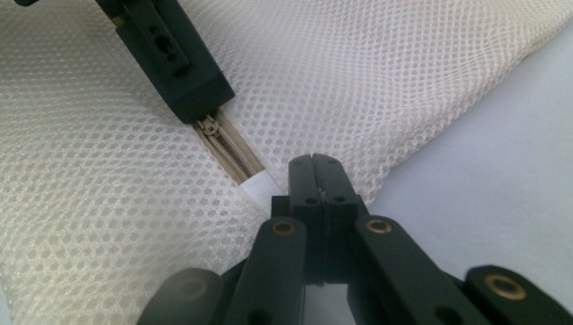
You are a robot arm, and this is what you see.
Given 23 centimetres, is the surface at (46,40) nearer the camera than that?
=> Yep.
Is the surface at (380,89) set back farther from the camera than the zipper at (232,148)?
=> Yep.
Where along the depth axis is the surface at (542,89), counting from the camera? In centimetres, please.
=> 16.2 centimetres.
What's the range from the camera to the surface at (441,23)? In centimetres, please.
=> 16.1 centimetres.
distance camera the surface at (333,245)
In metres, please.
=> 0.073 metres.
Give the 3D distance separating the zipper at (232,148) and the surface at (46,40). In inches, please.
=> 3.1 inches.
